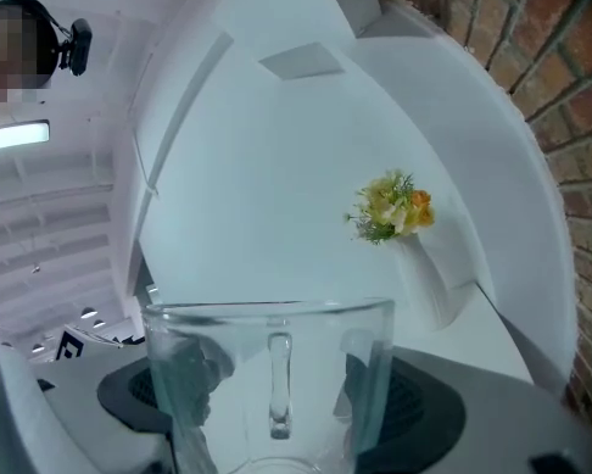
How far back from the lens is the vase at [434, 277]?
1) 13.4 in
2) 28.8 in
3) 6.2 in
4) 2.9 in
1
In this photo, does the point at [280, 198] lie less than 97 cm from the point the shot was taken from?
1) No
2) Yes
2
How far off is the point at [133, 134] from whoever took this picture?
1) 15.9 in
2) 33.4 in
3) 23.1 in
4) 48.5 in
4
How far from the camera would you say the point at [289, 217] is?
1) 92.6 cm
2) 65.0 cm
2
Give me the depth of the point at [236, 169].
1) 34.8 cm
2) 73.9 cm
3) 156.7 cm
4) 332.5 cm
2
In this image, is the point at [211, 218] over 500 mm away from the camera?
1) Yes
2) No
1
